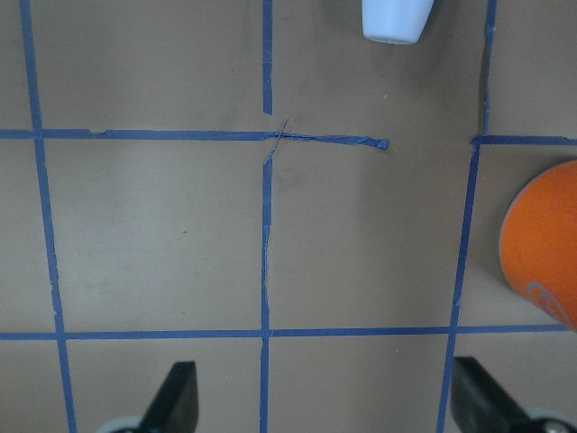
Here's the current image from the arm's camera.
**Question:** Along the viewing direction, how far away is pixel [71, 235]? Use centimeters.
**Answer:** Approx. 46.9 cm

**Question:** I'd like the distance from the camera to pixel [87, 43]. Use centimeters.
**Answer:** Approx. 42.5 cm

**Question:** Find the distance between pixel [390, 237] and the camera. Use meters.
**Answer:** Approx. 0.491 m

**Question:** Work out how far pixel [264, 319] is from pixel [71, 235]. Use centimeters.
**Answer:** Approx. 24.1 cm

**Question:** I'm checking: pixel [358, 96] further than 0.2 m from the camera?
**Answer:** Yes

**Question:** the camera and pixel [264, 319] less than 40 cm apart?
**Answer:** No

